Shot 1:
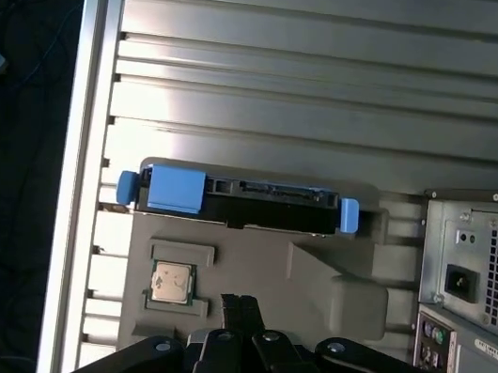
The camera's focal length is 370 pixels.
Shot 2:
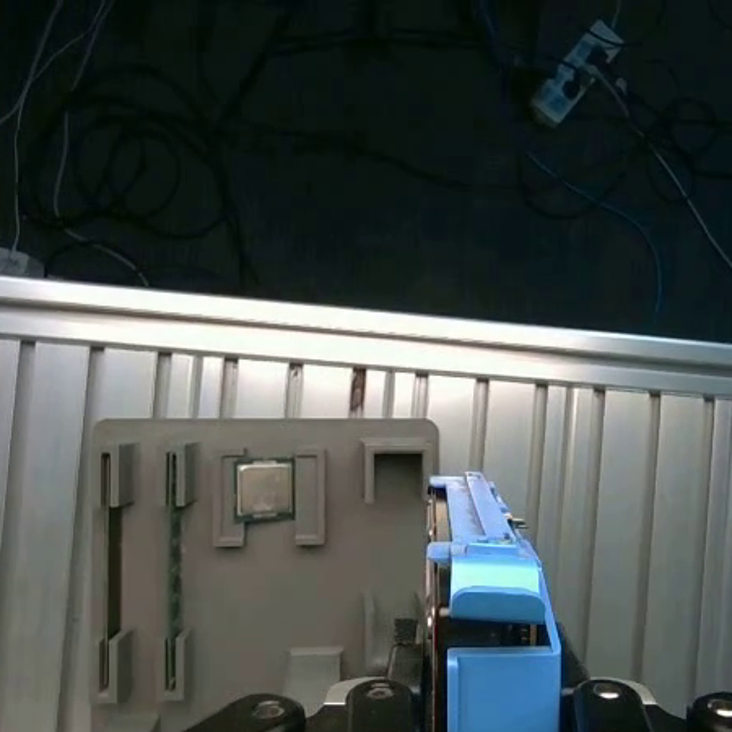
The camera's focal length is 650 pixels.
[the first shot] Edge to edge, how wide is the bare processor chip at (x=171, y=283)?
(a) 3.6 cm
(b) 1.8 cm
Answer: (a) 3.6 cm
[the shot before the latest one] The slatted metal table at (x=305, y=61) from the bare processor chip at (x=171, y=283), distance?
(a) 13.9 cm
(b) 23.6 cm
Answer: (b) 23.6 cm
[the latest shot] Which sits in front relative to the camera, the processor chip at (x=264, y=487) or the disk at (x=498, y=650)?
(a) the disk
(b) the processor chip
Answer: (a) the disk
